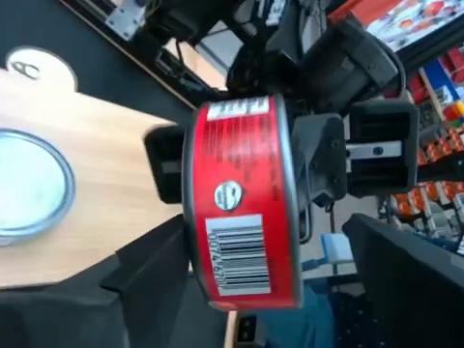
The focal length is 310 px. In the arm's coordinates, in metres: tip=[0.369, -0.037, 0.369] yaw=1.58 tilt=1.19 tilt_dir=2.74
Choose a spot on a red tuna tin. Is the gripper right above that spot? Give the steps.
Red tuna tin: at (244, 193)
Going straight down, the gripper lands at: (46, 331)
Offset right in the picture ~ -0.023 m (measured in the arm's xy plane; from this camera angle, the point appears right of the landing spot)
Offset up in the picture ~ -0.001 m
Picture right, in the arm's axes = (cos(yaw), sin(yaw)) = (cos(1.58), sin(1.58)) = (-0.009, 1.000)
Picture up, in the arm's axes = (-sin(yaw), cos(yaw)) = (-1.000, -0.009)
Move = offset right * picture right + offset up * picture up = -0.023 * (-0.009, 1.000) + (-0.001) * (-1.000, -0.009) = (0.001, -0.023) m
Target = tip + move = (0.369, -0.037) + (0.001, -0.023) = (0.370, -0.060) m
Length of the move = sqrt(0.001**2 + (-0.023)**2) = 0.023 m
Lined up (within 0.02 m)? 0.023 >= 0.02, so no
